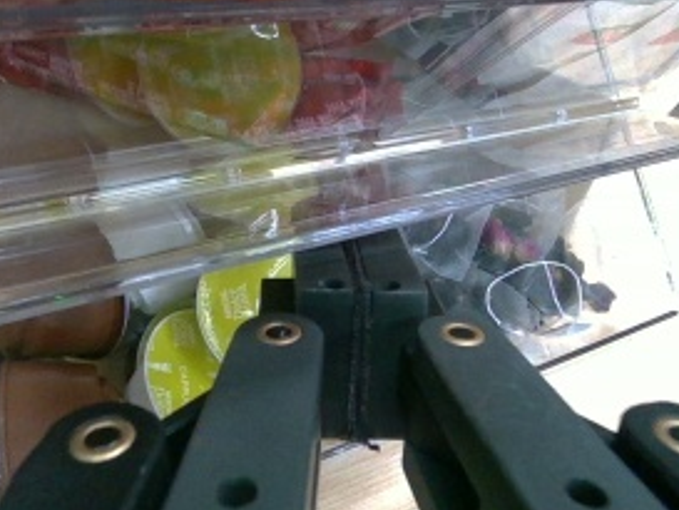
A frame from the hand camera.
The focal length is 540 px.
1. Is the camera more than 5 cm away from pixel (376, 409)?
yep
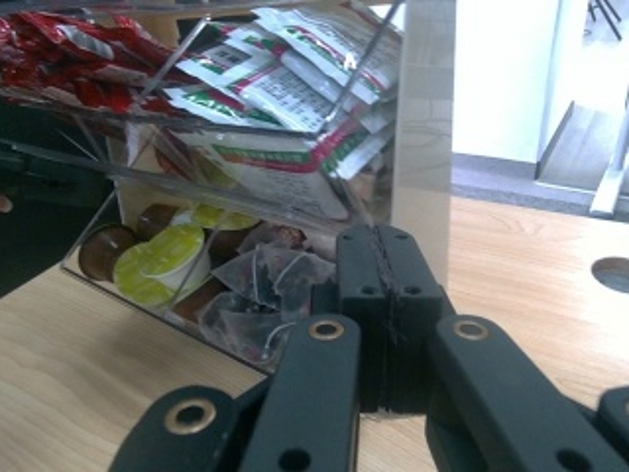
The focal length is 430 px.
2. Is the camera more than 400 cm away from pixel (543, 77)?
nope
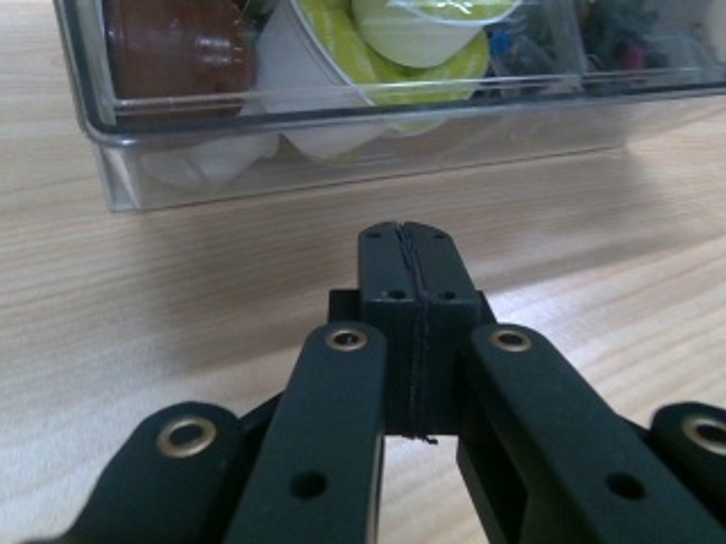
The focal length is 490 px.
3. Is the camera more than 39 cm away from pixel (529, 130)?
nope
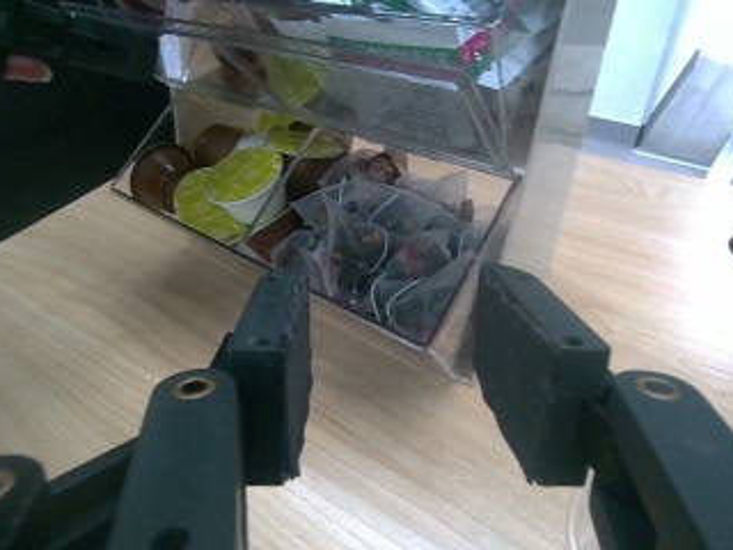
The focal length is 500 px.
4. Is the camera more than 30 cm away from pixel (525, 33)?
nope
